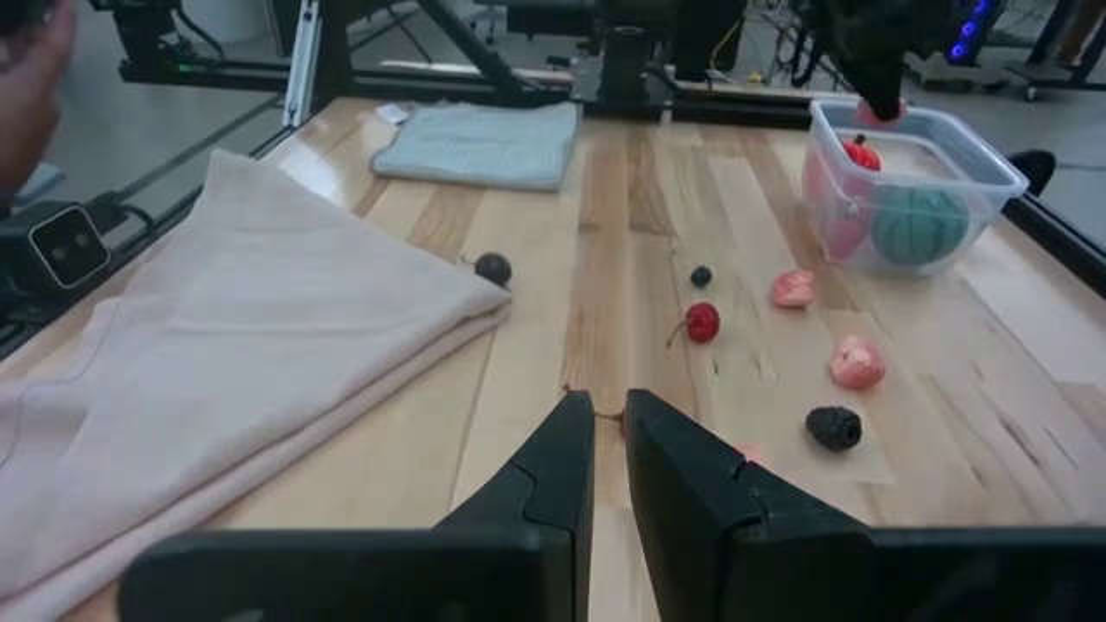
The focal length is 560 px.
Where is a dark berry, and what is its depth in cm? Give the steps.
Position in the image: (835, 429)
Edge pixels: (833, 406), (833, 450)
Size in pixels = 450 - 406 = 44 px
True size ≈ 2.2 cm
Depth = focal length * true size / size in pixels = 560 * 2.2 / 44 = 28.0 cm
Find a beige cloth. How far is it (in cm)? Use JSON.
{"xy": [286, 313], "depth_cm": 34.8}
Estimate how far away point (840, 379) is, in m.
0.328
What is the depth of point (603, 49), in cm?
66.0
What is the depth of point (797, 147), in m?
0.635
